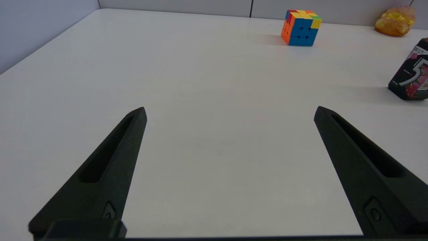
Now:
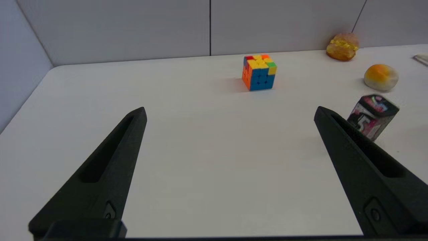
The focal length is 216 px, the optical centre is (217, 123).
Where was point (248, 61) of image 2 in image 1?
[291, 13]
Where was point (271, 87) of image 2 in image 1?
[311, 44]
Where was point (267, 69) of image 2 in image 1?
[311, 21]
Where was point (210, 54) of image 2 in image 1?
[250, 16]
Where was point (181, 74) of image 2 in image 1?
[219, 26]
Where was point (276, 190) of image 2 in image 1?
[310, 119]
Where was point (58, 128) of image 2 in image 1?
[96, 48]
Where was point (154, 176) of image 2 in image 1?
[183, 91]
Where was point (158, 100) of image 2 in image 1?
[194, 40]
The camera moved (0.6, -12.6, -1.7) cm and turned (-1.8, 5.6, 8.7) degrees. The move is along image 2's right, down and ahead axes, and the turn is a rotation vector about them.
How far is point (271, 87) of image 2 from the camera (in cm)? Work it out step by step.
Same point in image 1: (311, 44)
Lens distortion: small
With the camera's turn undone = (311, 44) rotated by (1.8, -5.6, -8.7) degrees = (275, 28)
Shift in y = 28 - 87 = -59 px
Pixels from centre = 28 - 123 = -95 px
Depth = (focal length · move down - pixels from centre · move ahead) / shift = (216 · (-12.6) - (-95) · (-1.7)) / (-59) = (-2721.6 - 161.5) / (-59) = -2883.1 / (-59) = 48.9 cm
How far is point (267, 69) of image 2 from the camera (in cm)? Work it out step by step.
Same point in image 1: (311, 21)
Lens distortion: small
With the camera's turn undone = (311, 21) rotated by (1.8, -5.6, -8.7) degrees = (272, 5)
Shift in y = 5 - 69 = -64 px
Pixels from centre = 5 - 123 = -118 px
Depth = (focal length · move down - pixels from centre · move ahead) / shift = (216 · (-12.6) - (-118) · (-1.7)) / (-64) = (-2721.6 - 200.6) / (-64) = -2922.2 / (-64) = 45.7 cm
